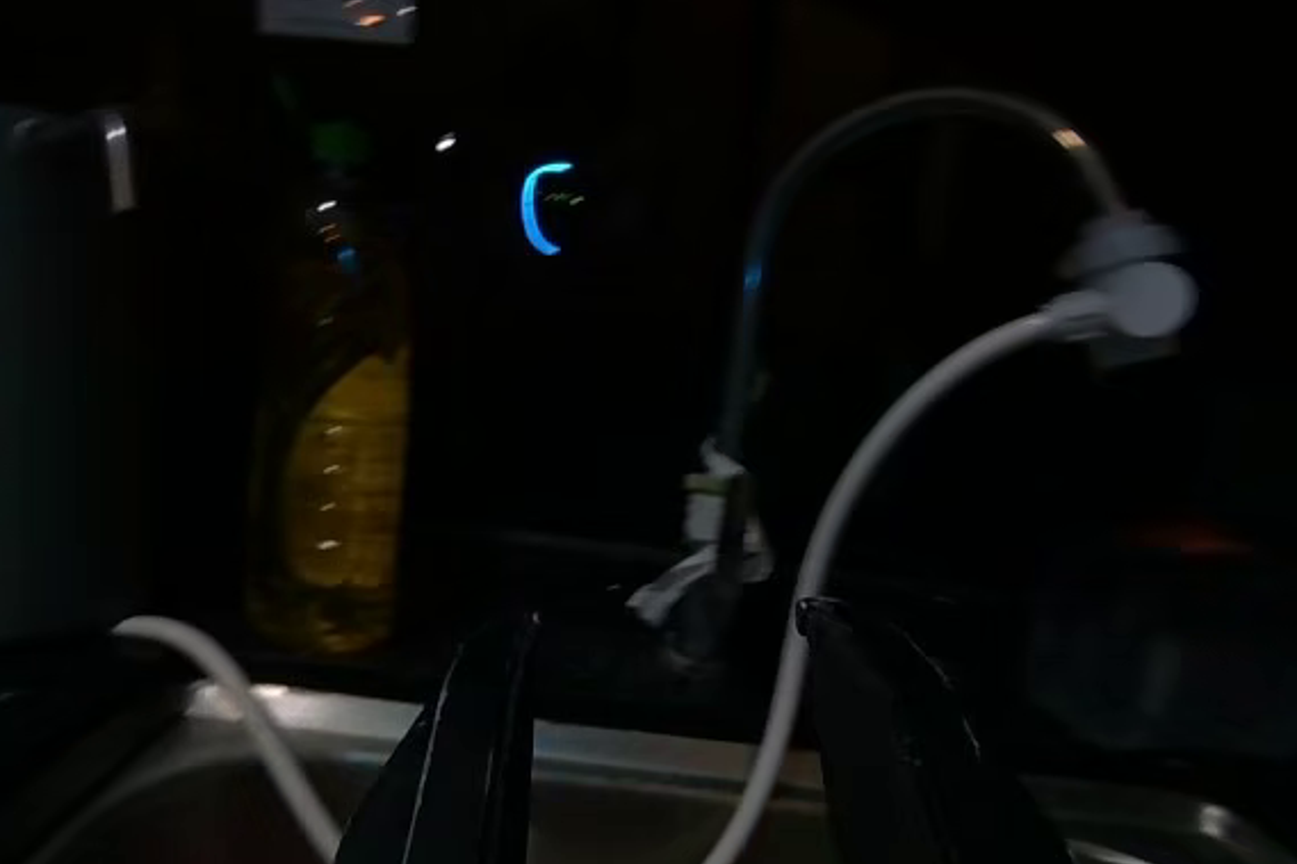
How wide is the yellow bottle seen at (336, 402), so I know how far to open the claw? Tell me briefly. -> The width of the yellow bottle seen at (336, 402) is 72 mm.
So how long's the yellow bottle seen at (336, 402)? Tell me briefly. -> Measured end to end, the yellow bottle seen at (336, 402) is approximately 253 mm.
